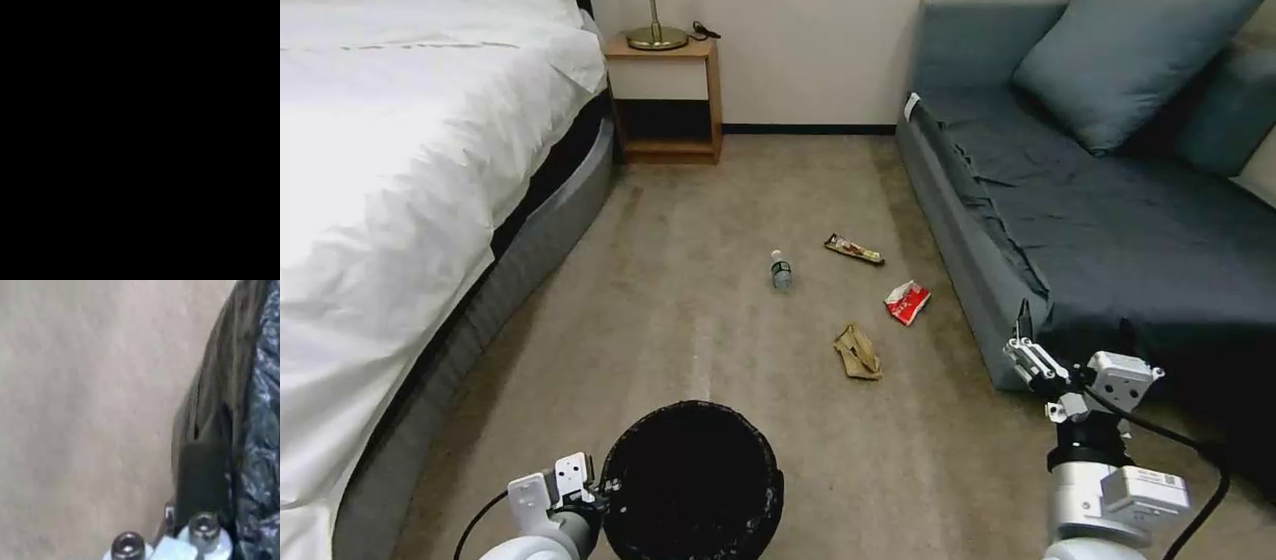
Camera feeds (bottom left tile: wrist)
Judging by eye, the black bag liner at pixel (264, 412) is 9.6 cm from the camera.
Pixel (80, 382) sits 36.4 cm from the camera.
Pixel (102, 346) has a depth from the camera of 37.5 cm.
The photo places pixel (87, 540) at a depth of 32.8 cm.
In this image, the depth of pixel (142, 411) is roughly 36.3 cm.
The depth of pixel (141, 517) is 34.0 cm.
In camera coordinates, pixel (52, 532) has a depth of 32.9 cm.
